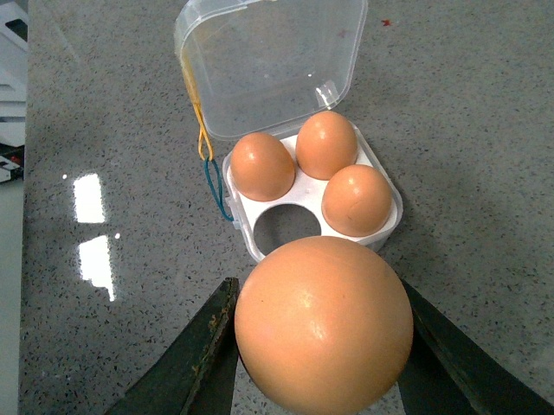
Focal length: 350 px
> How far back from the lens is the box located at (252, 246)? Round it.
20 cm
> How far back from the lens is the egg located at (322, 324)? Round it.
7 cm
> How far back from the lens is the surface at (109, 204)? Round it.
27 cm
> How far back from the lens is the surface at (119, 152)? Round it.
29 cm
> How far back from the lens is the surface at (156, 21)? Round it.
40 cm
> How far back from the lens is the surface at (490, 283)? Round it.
22 cm
